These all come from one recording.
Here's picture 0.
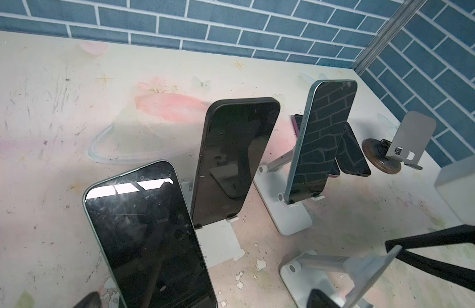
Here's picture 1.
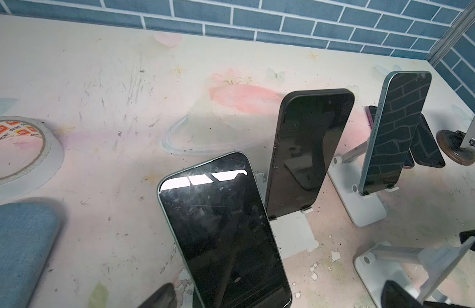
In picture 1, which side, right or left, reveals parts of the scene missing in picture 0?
left
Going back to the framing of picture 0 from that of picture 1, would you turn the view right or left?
right
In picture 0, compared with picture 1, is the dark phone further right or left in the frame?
left
